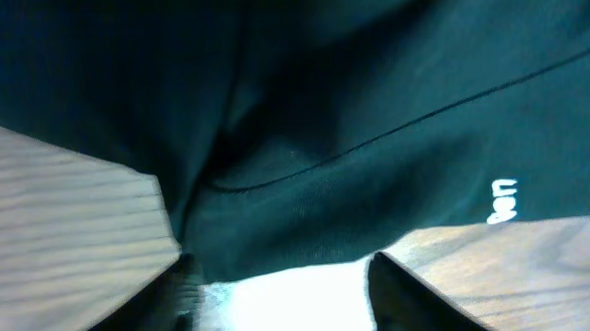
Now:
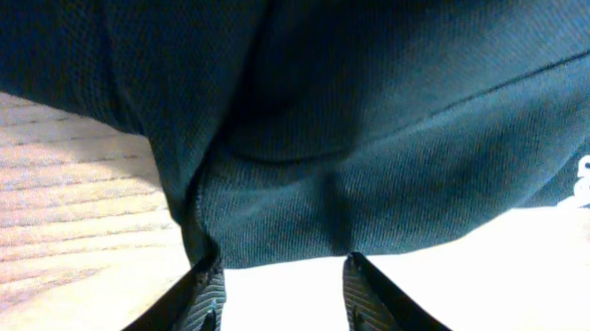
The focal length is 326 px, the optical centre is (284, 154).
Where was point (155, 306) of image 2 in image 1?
on the gripper
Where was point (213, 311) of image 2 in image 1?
on the gripper
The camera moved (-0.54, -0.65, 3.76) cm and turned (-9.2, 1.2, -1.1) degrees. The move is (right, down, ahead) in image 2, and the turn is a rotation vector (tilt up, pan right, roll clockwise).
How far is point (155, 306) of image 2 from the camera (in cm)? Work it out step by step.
In image 1: it moves with the camera, so can't triangulate
Estimated depth ≈ 6.3 cm
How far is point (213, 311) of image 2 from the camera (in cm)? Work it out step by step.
In image 1: it moves with the camera, so can't triangulate
Estimated depth ≈ 8.3 cm
